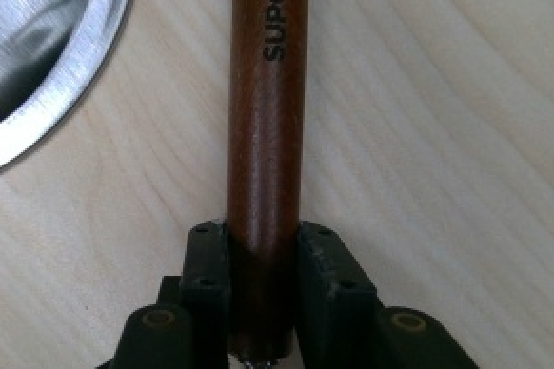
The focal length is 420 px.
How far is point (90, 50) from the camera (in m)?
0.106
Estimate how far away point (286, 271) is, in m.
0.084
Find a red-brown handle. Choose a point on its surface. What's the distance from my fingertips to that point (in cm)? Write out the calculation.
Where the fingertips would meet: at (251, 246), depth ~ 11.2 cm
Red-brown handle: at (271, 16), depth ~ 7.7 cm
Ahead = object depth - fingertip depth = 7.7 - 11.2 = -3.5 cm
Right of the fingertips ~ 0.1 cm
Down from the fingertips ~ -4.5 cm
Total distance = sqrt(ahead**2 + right**2 + down**2) = sqrt((-3.5)**2 + 0.1**2 + (-4.5)**2) = 5.7 cm
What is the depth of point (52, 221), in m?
0.111
